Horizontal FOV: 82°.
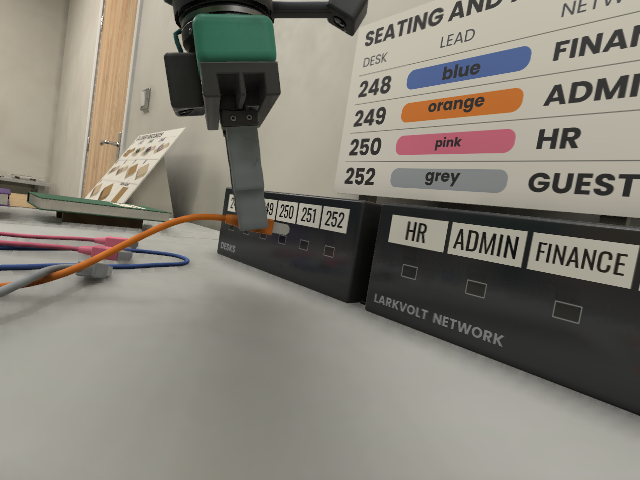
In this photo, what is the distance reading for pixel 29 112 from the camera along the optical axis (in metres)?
3.325

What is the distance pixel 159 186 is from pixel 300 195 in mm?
812

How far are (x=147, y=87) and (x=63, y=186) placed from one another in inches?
75.18

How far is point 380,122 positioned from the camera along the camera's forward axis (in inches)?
20.87

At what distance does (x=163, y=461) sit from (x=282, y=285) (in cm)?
28.2

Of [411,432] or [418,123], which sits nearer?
[411,432]

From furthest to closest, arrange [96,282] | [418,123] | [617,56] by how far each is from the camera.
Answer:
[418,123] > [617,56] > [96,282]

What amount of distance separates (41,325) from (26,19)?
14.292 ft

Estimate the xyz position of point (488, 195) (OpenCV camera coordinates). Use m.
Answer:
(0.189, -0.050, 0.410)

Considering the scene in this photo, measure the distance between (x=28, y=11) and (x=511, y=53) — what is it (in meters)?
4.339

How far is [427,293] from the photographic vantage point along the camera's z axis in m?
0.289

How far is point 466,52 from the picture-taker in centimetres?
44.1

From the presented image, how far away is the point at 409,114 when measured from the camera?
495 millimetres

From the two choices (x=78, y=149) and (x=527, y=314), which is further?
(x=78, y=149)

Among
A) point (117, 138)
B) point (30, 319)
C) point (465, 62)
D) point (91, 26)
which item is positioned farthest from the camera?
point (91, 26)

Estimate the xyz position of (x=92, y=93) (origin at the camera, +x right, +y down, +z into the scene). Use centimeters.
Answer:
(-142.2, -91.6, 229.2)

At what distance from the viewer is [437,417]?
0.160m

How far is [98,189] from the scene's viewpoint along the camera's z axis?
120.1 centimetres

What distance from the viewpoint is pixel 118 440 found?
114mm

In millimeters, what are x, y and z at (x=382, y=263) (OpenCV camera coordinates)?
(55, 21, 323)

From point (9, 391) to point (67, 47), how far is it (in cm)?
420.2

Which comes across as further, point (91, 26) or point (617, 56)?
point (91, 26)

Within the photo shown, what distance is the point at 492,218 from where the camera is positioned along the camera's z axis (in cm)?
25.6
